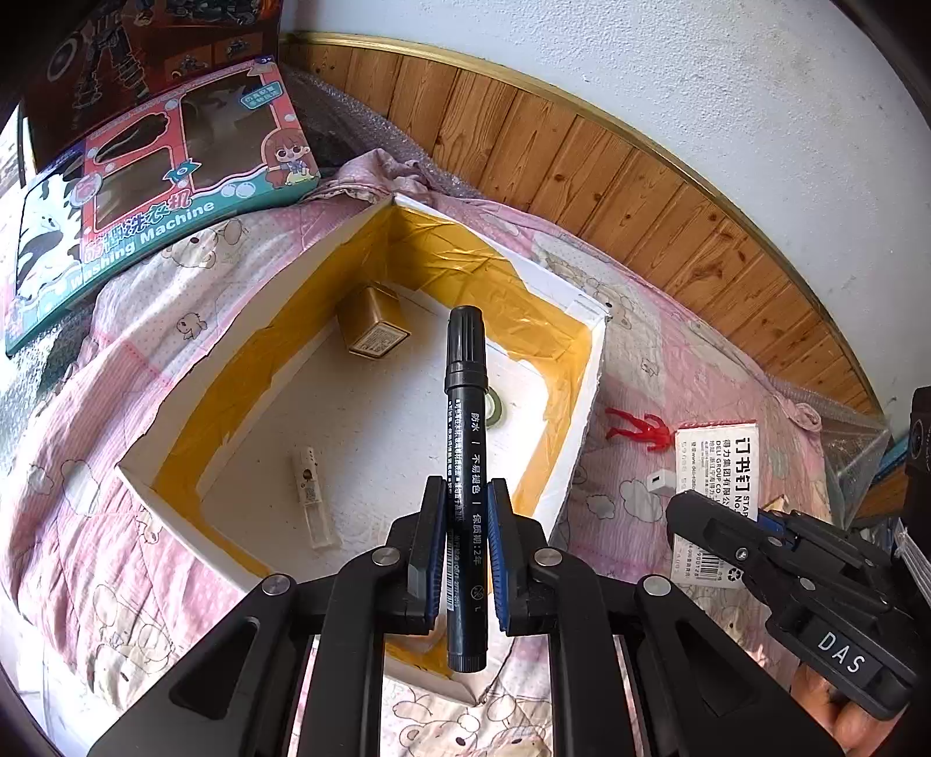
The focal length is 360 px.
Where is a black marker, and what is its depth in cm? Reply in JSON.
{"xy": [466, 377], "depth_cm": 12.8}
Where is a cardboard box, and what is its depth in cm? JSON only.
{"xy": [211, 466], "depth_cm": 22.6}
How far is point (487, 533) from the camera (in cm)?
11.1
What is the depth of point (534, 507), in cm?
22.2
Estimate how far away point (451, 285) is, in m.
0.344
